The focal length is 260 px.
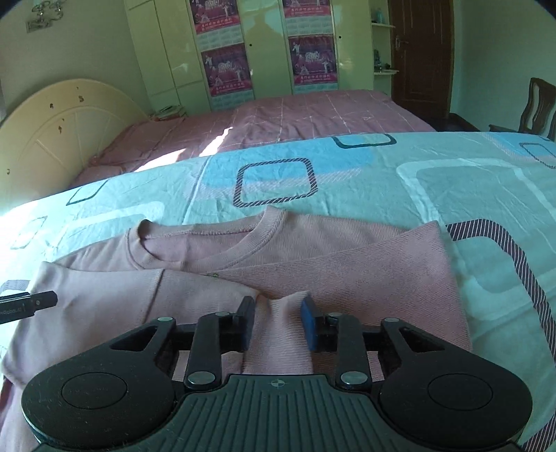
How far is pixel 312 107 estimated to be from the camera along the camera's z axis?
1.310 meters

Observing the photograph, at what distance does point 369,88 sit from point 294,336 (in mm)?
2501

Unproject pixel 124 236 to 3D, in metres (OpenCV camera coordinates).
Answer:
(-0.206, -0.007, 0.304)

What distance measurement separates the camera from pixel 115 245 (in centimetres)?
29.5

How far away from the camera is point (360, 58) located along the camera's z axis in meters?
1.810

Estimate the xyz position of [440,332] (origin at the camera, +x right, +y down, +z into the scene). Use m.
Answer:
(0.121, 0.068, 0.158)

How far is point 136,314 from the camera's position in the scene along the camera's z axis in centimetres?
20.5

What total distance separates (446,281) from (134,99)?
2493mm

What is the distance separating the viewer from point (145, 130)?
1.577 metres

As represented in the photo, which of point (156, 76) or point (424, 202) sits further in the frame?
point (156, 76)

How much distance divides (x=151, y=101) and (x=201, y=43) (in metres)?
0.746

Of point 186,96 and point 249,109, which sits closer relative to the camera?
point 249,109

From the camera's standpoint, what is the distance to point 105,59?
4.227 feet

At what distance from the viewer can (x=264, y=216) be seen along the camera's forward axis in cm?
28.1

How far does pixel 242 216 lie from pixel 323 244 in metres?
0.105

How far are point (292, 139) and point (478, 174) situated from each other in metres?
0.798

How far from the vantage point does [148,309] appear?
20.7 centimetres

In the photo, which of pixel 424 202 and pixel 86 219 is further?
pixel 86 219

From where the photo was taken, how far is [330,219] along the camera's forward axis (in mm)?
269

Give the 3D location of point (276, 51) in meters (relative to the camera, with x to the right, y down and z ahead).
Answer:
(-0.014, -1.614, 1.790)

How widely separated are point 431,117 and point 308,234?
10.373 feet

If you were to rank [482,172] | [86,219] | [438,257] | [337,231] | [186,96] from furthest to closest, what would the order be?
1. [186,96]
2. [86,219]
3. [482,172]
4. [337,231]
5. [438,257]

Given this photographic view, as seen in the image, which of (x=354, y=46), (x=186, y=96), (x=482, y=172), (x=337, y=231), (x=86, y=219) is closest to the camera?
(x=337, y=231)
